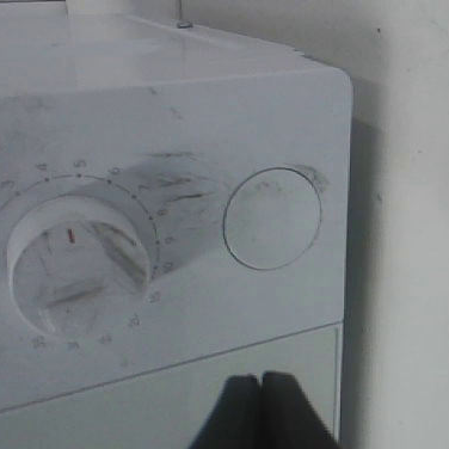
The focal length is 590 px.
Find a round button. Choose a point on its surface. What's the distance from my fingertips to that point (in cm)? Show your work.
Where the fingertips would meet: pixel (257, 418), depth ≈ 12.0 cm
Round button: pixel (274, 209), depth ≈ 19.4 cm
Forward = object depth − fingertip depth = 19.4 − 12.0 = 7.4 cm
Right of the fingertips ≈ 0.6 cm
Down from the fingertips ≈ -4.9 cm
Distance = √(forward² + right² + down²) = √(7.4² + 0.6² + (-4.9)²) = 8.9 cm
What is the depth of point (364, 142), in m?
0.220
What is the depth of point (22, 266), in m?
0.153
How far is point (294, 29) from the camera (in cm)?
25.5
